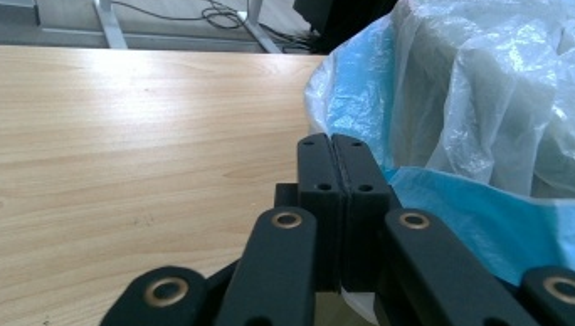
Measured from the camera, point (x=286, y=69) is fifty-one centimetres away.
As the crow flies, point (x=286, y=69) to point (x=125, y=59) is twenty centimetres.
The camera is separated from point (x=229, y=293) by six centimetres.
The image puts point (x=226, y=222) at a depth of twenty-eight centimetres.
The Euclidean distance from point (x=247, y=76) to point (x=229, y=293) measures forty-three centimetres.
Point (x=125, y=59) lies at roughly forty-one centimetres from the camera.
